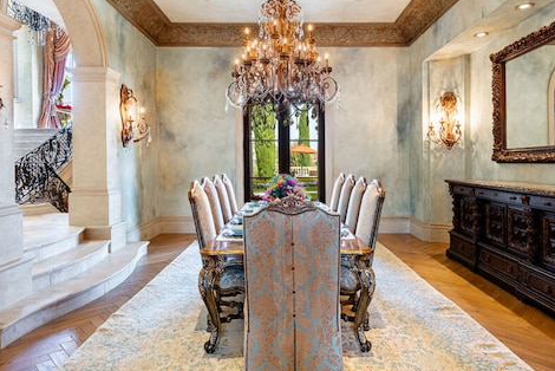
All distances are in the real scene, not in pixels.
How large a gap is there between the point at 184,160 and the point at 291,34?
3610mm

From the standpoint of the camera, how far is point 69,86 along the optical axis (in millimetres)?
10758

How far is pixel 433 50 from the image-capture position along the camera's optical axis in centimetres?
565

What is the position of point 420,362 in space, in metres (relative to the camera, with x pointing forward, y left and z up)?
(2.59, -0.93, -1.16)

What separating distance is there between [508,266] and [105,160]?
4.75 m

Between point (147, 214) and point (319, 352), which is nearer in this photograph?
point (319, 352)

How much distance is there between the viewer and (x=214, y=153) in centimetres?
668

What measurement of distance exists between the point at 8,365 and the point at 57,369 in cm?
35

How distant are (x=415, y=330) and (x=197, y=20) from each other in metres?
5.66

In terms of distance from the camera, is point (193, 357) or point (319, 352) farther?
point (193, 357)

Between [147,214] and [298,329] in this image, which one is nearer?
[298,329]

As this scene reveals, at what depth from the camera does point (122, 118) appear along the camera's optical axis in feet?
16.3

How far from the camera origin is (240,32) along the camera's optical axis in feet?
21.1

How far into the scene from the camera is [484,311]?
3542 mm

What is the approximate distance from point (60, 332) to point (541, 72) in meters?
5.38

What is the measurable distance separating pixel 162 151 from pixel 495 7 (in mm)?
5303

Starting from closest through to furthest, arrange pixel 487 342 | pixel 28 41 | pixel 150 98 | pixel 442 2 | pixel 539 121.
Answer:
pixel 487 342, pixel 539 121, pixel 442 2, pixel 150 98, pixel 28 41

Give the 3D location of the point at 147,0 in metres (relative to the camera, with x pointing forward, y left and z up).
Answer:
(5.15, 1.95, 2.75)

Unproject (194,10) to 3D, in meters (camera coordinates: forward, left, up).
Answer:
(5.69, 1.36, 2.84)

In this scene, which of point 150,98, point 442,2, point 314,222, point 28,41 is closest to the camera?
point 314,222

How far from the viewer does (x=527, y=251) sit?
3813mm

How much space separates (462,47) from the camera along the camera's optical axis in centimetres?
544

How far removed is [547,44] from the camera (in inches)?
161
